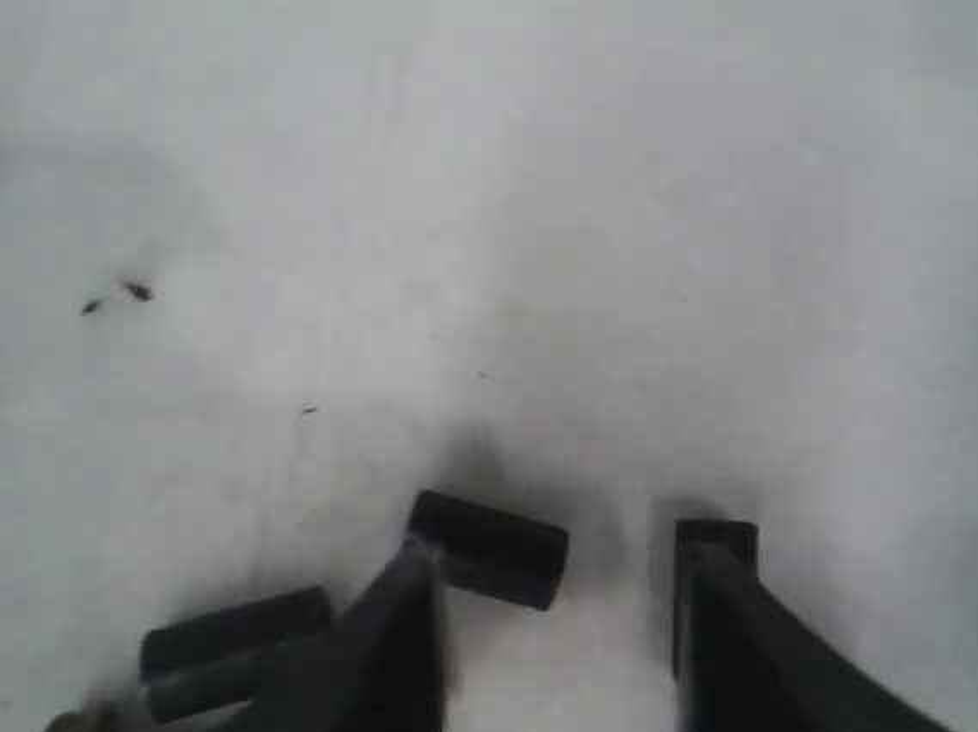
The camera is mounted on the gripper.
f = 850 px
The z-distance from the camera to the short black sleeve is 7 inches.
